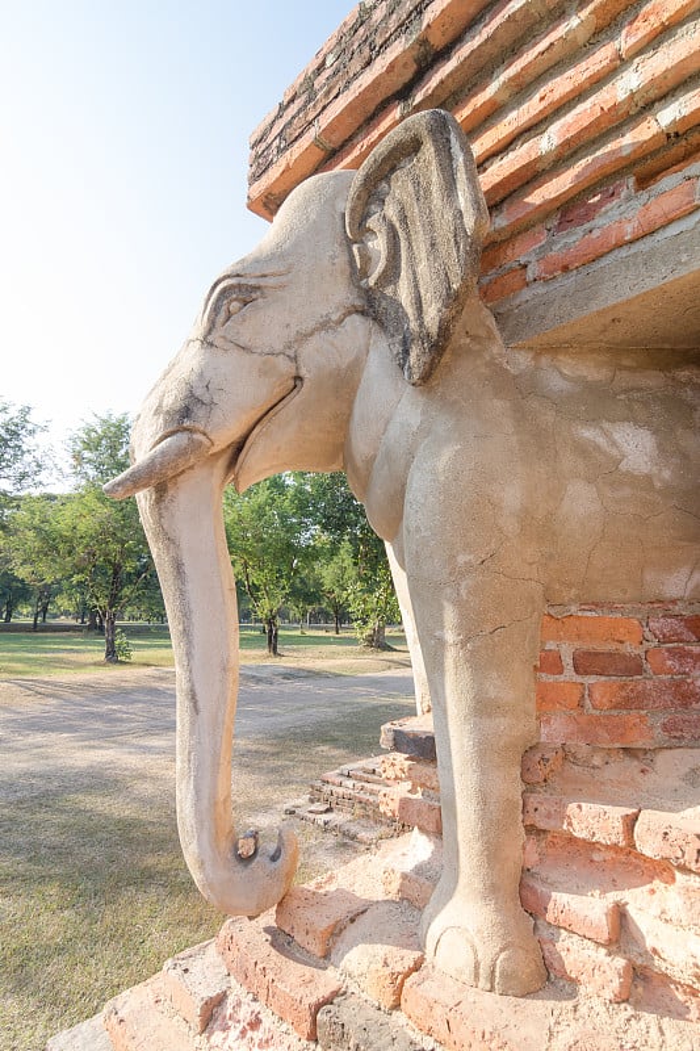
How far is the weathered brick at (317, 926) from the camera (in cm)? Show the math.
Opposite edges: (348, 891), (299, 946)
Real size: about 21.2 cm
Size in pixels = sqrt((348 - 299)^2 + (946 - 891)^2) = 74 px
Focal length: about 600 px
Distance = focal length * real size / size in pixels = 600 * 21.2 / 74 = 171.9 cm
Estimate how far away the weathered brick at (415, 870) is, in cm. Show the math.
Opposite edges: (417, 829), (417, 908)
Real size: about 23.0 cm
Size in pixels = 908 - 829 = 79 px
Distance = focal length * real size / size in pixels = 600 * 23.0 / 79 = 174.7 cm
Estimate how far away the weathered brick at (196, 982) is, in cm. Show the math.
Opposite edges: (176, 954), (207, 1027)
Real size: about 22.8 cm
Size in pixels = sqrt((207 - 176)^2 + (1027 - 954)^2) = 79 px
Distance = focal length * real size / size in pixels = 600 * 22.8 / 79 = 173.2 cm
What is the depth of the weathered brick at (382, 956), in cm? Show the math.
Opposite edges: (417, 912), (360, 991)
Real size: about 24.8 cm
Size in pixels = sqrt((417 - 360)^2 + (991 - 912)^2) = 97 px
Distance = focal length * real size / size in pixels = 600 * 24.8 / 97 = 153.4 cm
